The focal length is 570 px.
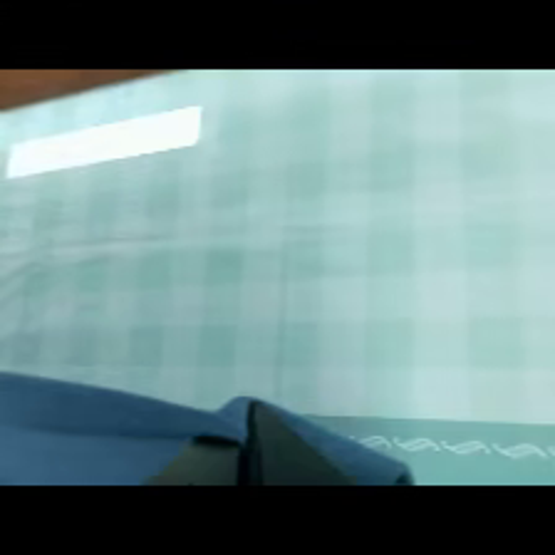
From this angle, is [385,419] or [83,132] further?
[83,132]

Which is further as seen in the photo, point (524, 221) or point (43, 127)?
point (43, 127)

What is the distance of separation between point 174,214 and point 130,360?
156 mm

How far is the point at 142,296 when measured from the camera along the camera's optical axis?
57.7 cm

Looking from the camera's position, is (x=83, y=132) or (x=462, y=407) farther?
(x=83, y=132)

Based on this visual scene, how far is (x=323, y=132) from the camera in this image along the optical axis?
0.54m

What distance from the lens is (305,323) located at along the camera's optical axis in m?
0.50

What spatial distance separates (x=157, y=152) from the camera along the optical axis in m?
0.61

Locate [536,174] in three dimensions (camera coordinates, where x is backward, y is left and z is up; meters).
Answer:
(-0.454, -0.235, 0.106)

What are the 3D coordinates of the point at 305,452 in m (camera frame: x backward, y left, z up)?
(-0.150, -0.017, -0.038)

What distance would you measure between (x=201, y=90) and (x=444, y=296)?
1.113 ft

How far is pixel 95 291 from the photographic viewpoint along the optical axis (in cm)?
60.2

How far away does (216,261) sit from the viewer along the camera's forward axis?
1.813 feet

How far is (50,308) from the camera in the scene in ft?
2.03

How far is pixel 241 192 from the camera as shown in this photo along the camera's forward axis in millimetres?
560

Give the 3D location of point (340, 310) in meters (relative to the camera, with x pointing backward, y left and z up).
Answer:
(-0.493, -0.086, -0.002)

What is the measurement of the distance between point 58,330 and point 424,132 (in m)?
0.41

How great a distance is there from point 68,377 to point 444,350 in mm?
368

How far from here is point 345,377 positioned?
47.4 cm

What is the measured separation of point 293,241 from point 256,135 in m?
0.12

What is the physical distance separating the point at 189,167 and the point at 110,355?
0.21 meters
